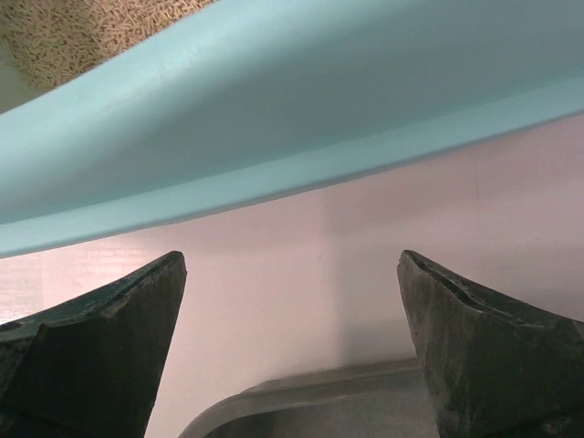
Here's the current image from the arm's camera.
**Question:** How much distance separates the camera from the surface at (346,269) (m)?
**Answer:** Approximately 0.228 m.

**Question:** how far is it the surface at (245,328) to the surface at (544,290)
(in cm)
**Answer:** Approximately 19.0 cm.

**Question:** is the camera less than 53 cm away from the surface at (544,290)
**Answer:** Yes.

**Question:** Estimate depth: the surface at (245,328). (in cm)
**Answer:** Approximately 23.2 cm.

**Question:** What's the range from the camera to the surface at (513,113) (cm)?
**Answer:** Approximately 13.7 cm.

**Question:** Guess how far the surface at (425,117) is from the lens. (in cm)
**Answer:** Approximately 13.5 cm.

